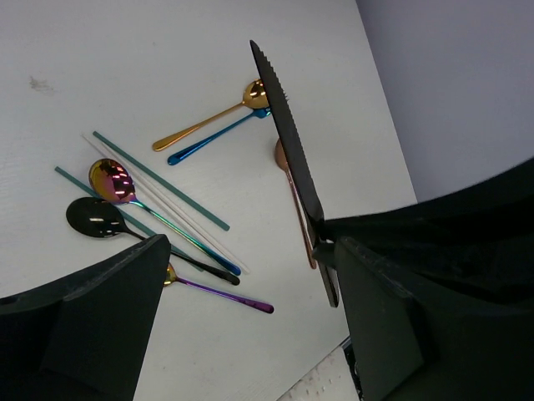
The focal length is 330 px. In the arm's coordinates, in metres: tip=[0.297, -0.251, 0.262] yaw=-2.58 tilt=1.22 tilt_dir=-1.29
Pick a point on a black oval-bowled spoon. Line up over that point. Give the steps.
Black oval-bowled spoon: pixel (92, 216)
Where the gripper would land: (116, 265)
Gap right in the picture ≈ -0.031 m
Gap up in the picture ≈ 0.044 m
Picture right, in the arm's axes = (cos(yaw), sin(yaw)) = (cos(-2.58), sin(-2.58)) = (-0.846, -0.533)
Picture up, in the arm's axes = (-sin(yaw), cos(yaw)) = (0.533, -0.846)
Move = gap right × picture right + gap up × picture up = -0.031 × (-0.846, -0.533) + 0.044 × (0.533, -0.846) = (0.050, -0.021) m
Goal = tip + move = (0.297, -0.251) + (0.050, -0.021) = (0.347, -0.272) m
Length of the move = √(0.050² + (-0.021)²) = 0.054 m
Lined up before the move (within 0.02 m)? 0.054 ≥ 0.02, so no
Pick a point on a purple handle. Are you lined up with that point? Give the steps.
Purple handle: pixel (259, 305)
Where the gripper would land: (116, 265)
Gap right in the picture ≈ 0.180 m
Gap up in the picture ≈ -0.043 m
Picture right, in the arm's axes = (cos(yaw), sin(yaw)) = (cos(-2.58), sin(-2.58)) = (-0.846, -0.533)
Picture up, in the arm's axes = (-sin(yaw), cos(yaw)) = (0.533, -0.846)
Move = gap right × picture right + gap up × picture up = 0.180 × (-0.846, -0.533) + (-0.043) × (0.533, -0.846) = (-0.175, -0.060) m
Goal = tip + move = (0.297, -0.251) + (-0.175, -0.060) = (0.122, -0.311) m
Length of the move = √((-0.175)² + (-0.060)²) = 0.185 m
Lined up (within 0.02 m)? 0.185 ≥ 0.02, so no
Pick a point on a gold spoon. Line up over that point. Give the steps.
Gold spoon: pixel (254, 99)
Where the gripper would land: (116, 265)
Gap right in the picture ≈ 0.151 m
Gap up in the picture ≈ 0.235 m
Picture right, in the arm's axes = (cos(yaw), sin(yaw)) = (cos(-2.58), sin(-2.58)) = (-0.846, -0.533)
Picture up, in the arm's axes = (-sin(yaw), cos(yaw)) = (0.533, -0.846)
Move = gap right × picture right + gap up × picture up = 0.151 × (-0.846, -0.533) + 0.235 × (0.533, -0.846) = (-0.002, -0.279) m
Goal = tip + move = (0.297, -0.251) + (-0.002, -0.279) = (0.295, -0.530) m
Length of the move = √((-0.002)² + (-0.279)²) = 0.279 m
Lined up before the move (within 0.02 m)? 0.279 ≥ 0.02, so no
